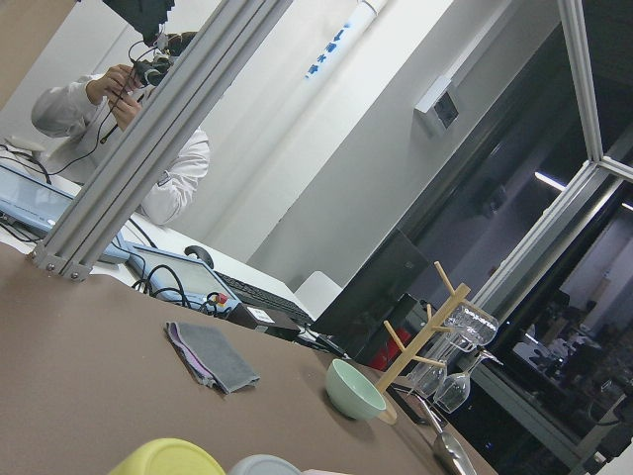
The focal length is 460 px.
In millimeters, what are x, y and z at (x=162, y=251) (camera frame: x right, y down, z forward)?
(-394, 30, 1176)

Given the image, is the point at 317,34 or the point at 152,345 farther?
the point at 317,34

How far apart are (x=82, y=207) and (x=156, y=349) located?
205mm

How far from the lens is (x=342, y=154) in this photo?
2597 mm

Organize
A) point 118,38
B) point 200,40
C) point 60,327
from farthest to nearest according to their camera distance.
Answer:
point 118,38 → point 200,40 → point 60,327

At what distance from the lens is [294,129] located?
2.706m

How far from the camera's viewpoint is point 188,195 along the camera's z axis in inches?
59.73

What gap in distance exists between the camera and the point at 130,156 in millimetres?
566

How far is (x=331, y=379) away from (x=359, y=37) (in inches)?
88.68

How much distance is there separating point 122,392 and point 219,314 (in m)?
0.610

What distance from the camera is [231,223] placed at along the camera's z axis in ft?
9.041

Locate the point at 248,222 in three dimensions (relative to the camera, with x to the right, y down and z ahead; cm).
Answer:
(-40.1, -10.6, 270.3)

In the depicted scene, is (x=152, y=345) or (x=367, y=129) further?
(x=367, y=129)

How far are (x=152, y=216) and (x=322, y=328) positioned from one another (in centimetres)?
66.1

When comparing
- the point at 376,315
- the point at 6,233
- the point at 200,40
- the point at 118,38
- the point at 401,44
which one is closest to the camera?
the point at 200,40

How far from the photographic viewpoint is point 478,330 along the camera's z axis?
103.3cm

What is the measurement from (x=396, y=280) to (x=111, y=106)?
926mm

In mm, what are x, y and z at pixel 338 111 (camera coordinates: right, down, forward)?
(122, -725, 2589)

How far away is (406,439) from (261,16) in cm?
86.0

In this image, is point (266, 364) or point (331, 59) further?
point (331, 59)

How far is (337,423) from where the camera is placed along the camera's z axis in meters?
0.812

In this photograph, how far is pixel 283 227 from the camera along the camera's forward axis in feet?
8.670

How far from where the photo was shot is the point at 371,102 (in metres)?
2.508
